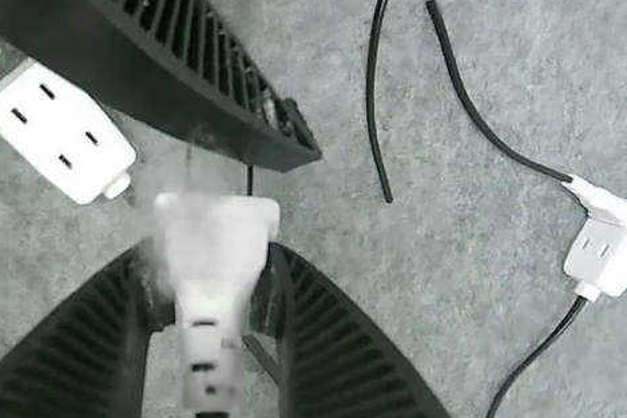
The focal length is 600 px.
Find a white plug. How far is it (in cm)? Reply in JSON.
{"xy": [211, 231], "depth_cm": 11.7}
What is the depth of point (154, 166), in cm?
24.1
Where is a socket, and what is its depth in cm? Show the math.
Location: (58, 130)
Endpoints: (5, 76), (121, 191)
Size in the image = √((121 − 5)² + (191 − 76)²) = 163 px
Actual size ≈ 5.8 cm
Depth = focal length × actual size / size in the image = 600 × 5.8 / 163 = 21.3 cm
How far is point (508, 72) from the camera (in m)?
0.295
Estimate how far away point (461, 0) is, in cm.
27.8
